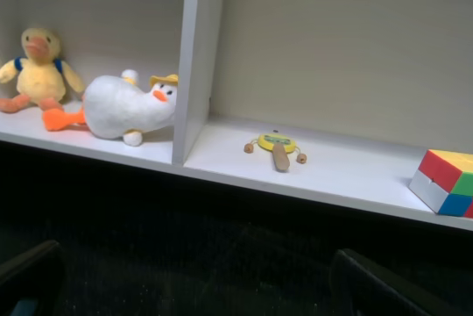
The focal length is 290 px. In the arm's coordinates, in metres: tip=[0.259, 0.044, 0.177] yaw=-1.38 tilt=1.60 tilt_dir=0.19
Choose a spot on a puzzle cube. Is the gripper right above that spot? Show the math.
Puzzle cube: at (446, 183)
Going straight down, the gripper lands: below the image
Gap right in the image ~ 0.247 m
Gap up in the image ~ 0.170 m
Image right, in the arm's axes = (cos(yaw), sin(yaw)) = (cos(-1.38), sin(-1.38)) = (0.190, -0.982)
Image up, in the arm's axes = (-sin(yaw), cos(yaw)) = (0.982, 0.190)
Move = gap right * image right + gap up * image up = 0.247 * (0.190, -0.982) + 0.170 * (0.982, 0.190) = (0.214, -0.210) m
New position = tip + move = (0.259, 0.044) + (0.214, -0.210) = (0.473, -0.166) m
Length of the move = sqrt(0.214**2 + (-0.210)**2) = 0.300 m
Lined up (within 0.02 m)? 0.300 >= 0.02, so no
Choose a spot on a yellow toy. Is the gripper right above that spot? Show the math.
Yellow toy: at (41, 69)
Going straight down, the gripper lands: below the image
Gap right in the image ~ -0.234 m
Gap up in the image ~ 0.348 m
Image right, in the arm's axes = (cos(yaw), sin(yaw)) = (cos(-1.38), sin(-1.38)) = (0.190, -0.982)
Image up, in the arm's axes = (-sin(yaw), cos(yaw)) = (0.982, 0.190)
Move = gap right * image right + gap up * image up = -0.234 * (0.190, -0.982) + 0.348 * (0.982, 0.190) = (0.297, 0.296) m
New position = tip + move = (0.259, 0.044) + (0.297, 0.296) = (0.556, 0.340) m
Length of the move = sqrt(0.297**2 + 0.296**2) = 0.419 m
Lined up (within 0.02 m)? 0.419 >= 0.02, so no
